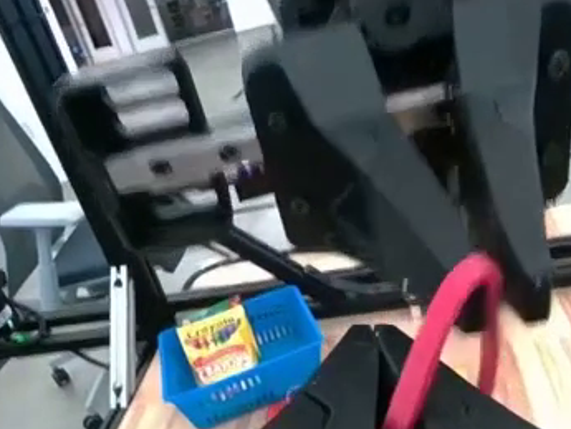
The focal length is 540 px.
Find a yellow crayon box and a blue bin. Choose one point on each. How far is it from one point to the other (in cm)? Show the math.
Yellow crayon box: at (219, 345), depth ≈ 52.9 cm
Blue bin: at (219, 401), depth ≈ 48.9 cm
Gap across the image ≈ 4.5 cm
Depth gap = 52.9 − 48.9 = 4.0 cm
Straight-line distance = √(gap across the image² + depth gap²) = √(4.5² + 4.0²) = 6.0 cm
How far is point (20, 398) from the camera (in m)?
2.039
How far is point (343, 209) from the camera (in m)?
0.139
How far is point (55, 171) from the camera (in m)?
1.997
